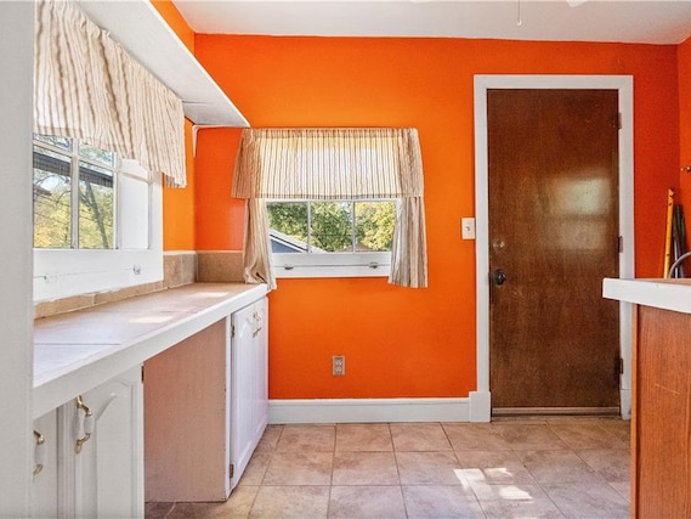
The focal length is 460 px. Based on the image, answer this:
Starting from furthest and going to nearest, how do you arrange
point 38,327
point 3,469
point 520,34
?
point 520,34
point 38,327
point 3,469

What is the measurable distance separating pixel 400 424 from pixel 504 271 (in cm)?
118

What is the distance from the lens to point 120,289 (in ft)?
6.79

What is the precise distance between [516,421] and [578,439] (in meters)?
0.38

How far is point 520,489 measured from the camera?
81.4 inches

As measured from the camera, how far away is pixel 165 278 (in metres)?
2.54

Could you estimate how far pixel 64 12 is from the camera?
1.46 metres

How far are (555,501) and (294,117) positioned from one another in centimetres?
251

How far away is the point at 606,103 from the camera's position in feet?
9.67

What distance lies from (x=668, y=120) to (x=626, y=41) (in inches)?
23.1

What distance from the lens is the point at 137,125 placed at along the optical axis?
1.90 meters

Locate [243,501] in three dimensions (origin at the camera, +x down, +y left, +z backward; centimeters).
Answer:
(104, 44, -201)

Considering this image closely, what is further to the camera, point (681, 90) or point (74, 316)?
point (681, 90)

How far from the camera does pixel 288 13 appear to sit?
269 cm

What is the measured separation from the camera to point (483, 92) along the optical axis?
2933 mm

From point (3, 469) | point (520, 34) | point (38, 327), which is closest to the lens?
point (3, 469)

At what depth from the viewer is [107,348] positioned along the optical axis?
1.06 meters

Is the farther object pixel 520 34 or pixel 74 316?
pixel 520 34

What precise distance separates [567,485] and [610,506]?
202mm

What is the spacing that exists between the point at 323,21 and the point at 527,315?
2.22 metres

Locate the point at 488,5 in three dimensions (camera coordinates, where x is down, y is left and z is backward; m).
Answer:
(-1.42, -0.81, -2.56)

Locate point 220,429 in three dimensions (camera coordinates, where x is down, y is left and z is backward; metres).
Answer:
(0.71, 0.52, -1.95)

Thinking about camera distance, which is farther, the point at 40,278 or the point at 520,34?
the point at 520,34
